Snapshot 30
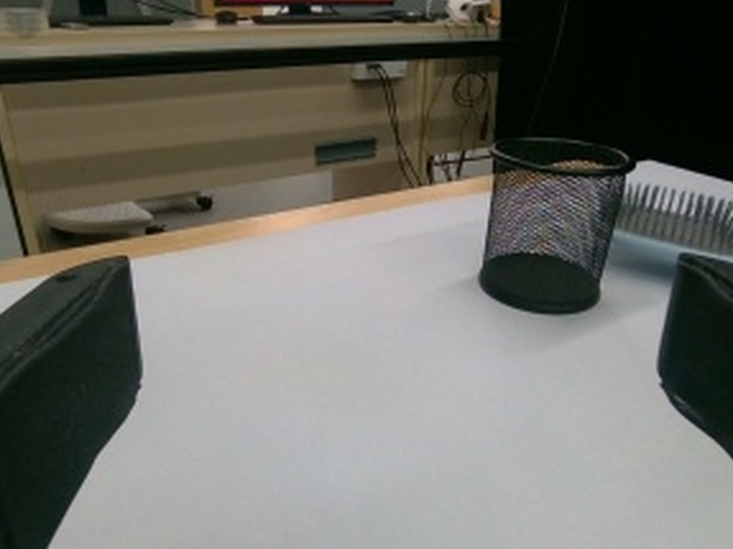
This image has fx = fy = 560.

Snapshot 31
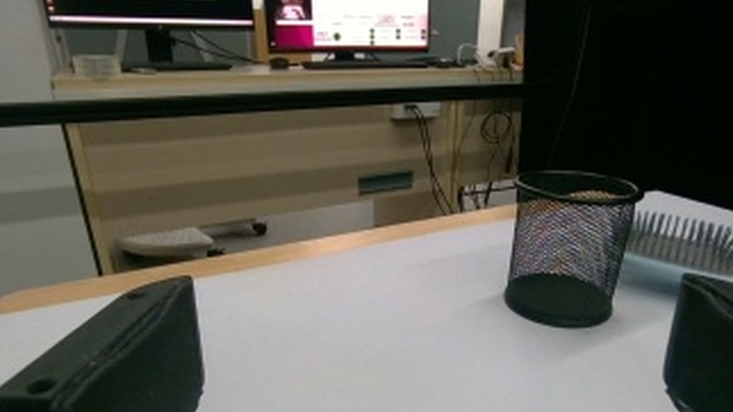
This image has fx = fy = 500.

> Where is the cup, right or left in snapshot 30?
right
